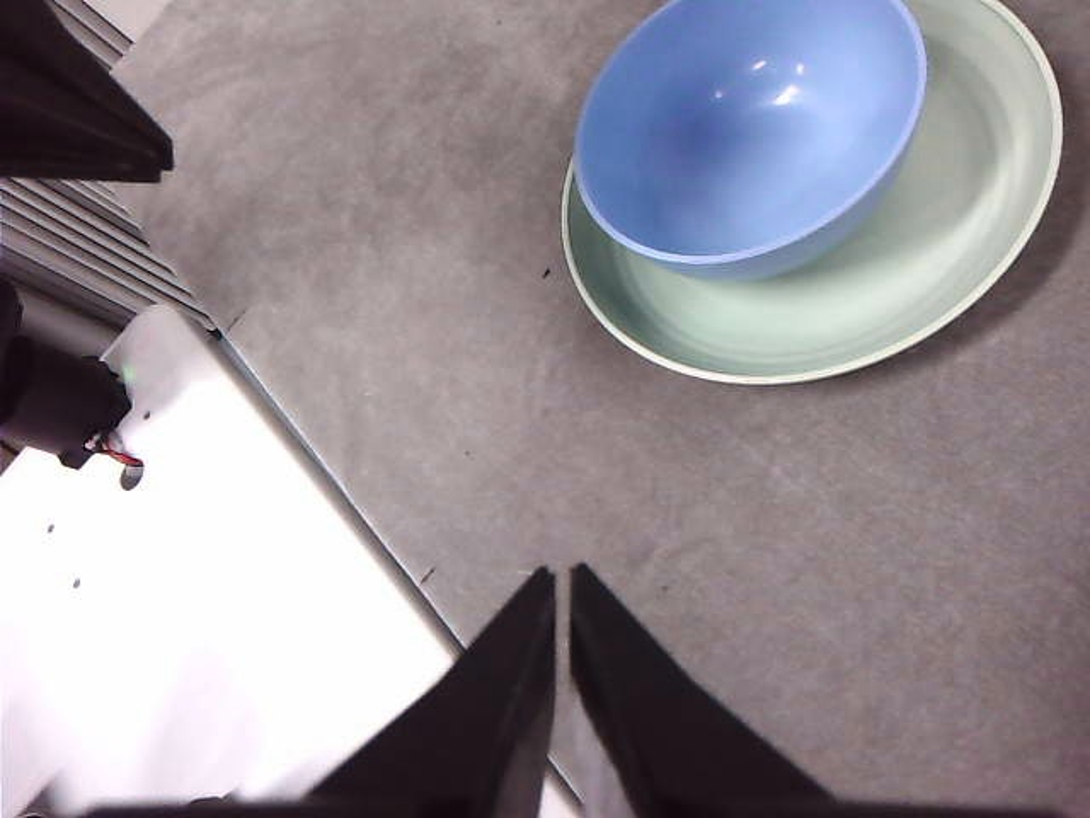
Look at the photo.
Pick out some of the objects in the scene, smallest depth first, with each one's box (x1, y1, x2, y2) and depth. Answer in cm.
light green plate: [562, 0, 1063, 383]; 30.1 cm
blue bowl: [576, 0, 926, 279]; 34.6 cm

